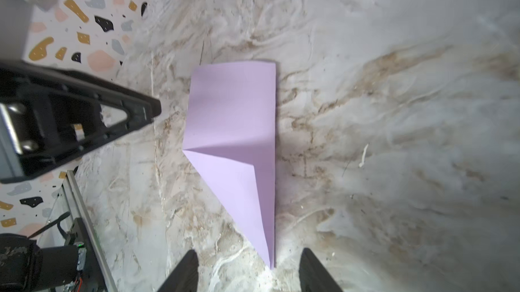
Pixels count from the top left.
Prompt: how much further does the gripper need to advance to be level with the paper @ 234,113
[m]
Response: Roughly 0.148 m ahead of the tips.

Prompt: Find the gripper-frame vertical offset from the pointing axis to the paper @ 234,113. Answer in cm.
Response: The gripper should go 2.4 cm up.

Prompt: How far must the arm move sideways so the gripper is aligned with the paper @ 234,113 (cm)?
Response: From here, 1.4 cm to the left.

